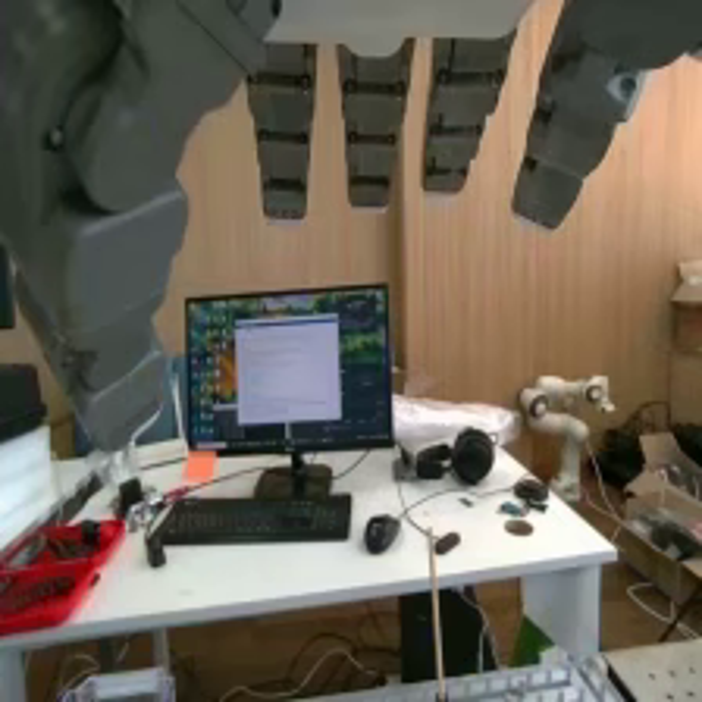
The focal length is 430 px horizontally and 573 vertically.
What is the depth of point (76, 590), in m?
0.76
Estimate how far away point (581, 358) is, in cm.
290.2
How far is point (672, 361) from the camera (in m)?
3.01
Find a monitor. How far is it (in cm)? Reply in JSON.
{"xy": [289, 368], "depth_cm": 112.8}
